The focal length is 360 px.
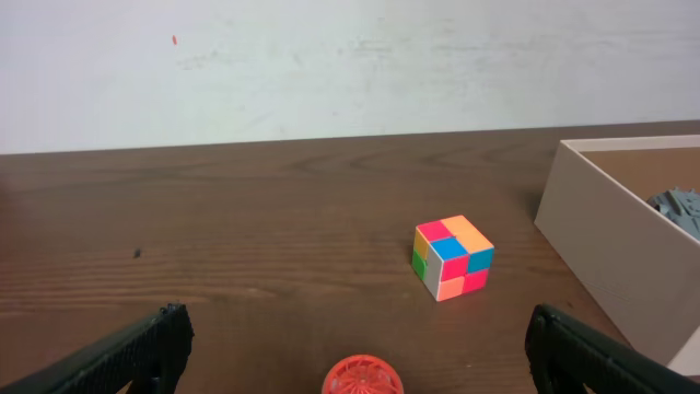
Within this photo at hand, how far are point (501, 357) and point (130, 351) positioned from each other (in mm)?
264

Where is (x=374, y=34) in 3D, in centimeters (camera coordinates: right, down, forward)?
(3.2, -24.4, 52.9)

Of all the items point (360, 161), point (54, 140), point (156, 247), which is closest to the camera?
point (156, 247)

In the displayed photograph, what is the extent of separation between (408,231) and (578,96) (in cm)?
44.5

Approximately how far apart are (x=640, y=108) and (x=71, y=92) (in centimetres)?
95.5

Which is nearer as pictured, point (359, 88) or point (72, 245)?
point (72, 245)

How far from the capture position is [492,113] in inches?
24.12

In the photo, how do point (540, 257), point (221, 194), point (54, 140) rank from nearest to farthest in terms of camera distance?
point (540, 257), point (221, 194), point (54, 140)

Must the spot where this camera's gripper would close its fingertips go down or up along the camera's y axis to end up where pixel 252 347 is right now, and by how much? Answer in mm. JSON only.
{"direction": "down", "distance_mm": 84}

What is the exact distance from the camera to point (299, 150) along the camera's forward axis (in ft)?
1.89

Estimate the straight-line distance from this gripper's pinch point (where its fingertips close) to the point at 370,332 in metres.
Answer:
0.21

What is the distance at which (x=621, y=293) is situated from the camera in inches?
10.84

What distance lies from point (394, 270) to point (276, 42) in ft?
1.26

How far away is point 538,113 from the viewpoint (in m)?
0.62

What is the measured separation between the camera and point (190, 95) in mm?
557

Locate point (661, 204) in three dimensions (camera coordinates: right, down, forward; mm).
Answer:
(275, 6, 314)

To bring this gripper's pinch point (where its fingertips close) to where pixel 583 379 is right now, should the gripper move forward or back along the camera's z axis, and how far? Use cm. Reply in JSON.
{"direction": "back", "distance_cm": 2.0}

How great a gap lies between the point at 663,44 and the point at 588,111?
0.455ft

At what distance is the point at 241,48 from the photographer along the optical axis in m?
0.53

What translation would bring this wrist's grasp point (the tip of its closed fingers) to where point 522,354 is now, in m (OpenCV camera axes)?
(0.129, 0.085, 0.172)

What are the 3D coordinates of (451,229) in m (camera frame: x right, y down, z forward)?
(0.087, 0.028, 0.316)

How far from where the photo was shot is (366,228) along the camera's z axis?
0.40 meters

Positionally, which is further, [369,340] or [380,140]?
[380,140]

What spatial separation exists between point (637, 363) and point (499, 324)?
247 millimetres

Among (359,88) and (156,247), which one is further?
(359,88)

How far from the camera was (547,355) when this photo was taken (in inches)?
3.53

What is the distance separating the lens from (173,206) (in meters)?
0.45
